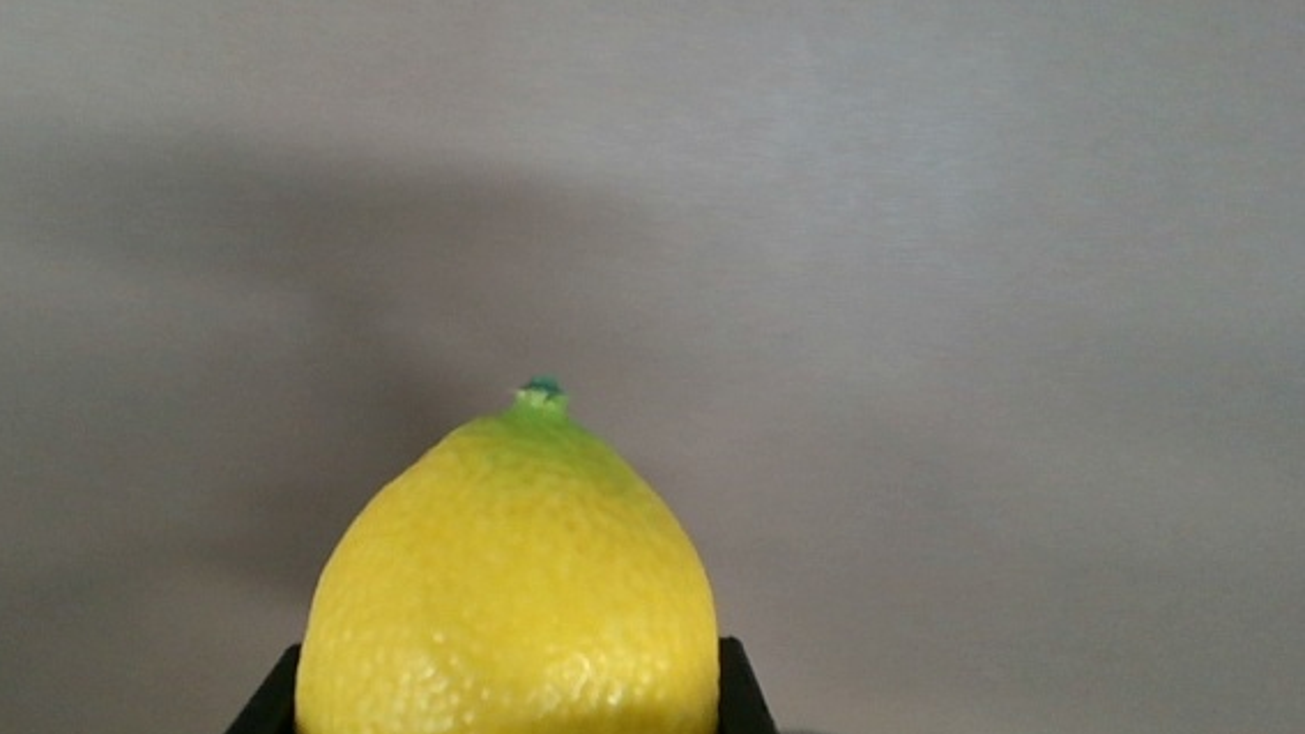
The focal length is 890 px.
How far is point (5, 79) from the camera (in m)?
0.25
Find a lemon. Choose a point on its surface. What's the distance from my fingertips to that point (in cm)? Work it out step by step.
Where the fingertips would meet: at (515, 672), depth ≈ 16.4 cm
Lemon: at (509, 666), depth ≈ 10.8 cm
Ahead = object depth - fingertip depth = 10.8 - 16.4 = -5.6 cm
Right of the fingertips ≈ 0.3 cm
Down from the fingertips ≈ -2.1 cm
Distance = sqrt(ahead^2 + right^2 + down^2) = sqrt((-5.6)^2 + 0.3^2 + (-2.1)^2) = 6.0 cm
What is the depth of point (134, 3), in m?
0.24
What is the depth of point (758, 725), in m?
0.12
